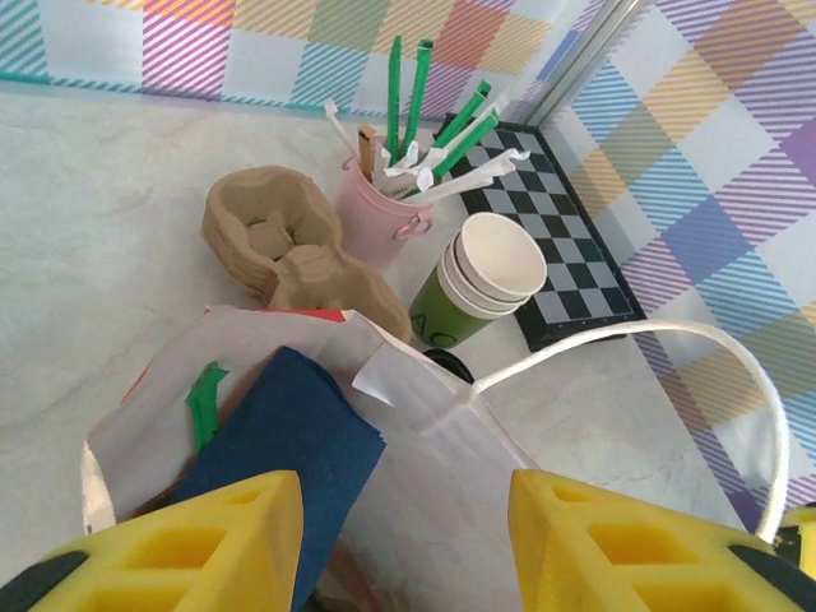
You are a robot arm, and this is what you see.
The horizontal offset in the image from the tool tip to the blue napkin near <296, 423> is 0.046 m to the left.
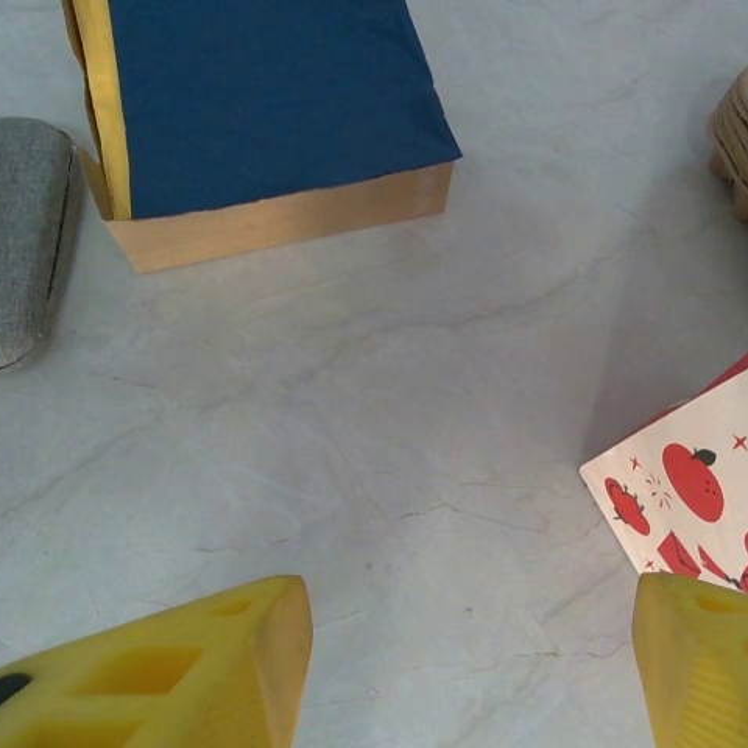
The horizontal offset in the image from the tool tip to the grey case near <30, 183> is 0.253 m to the left.
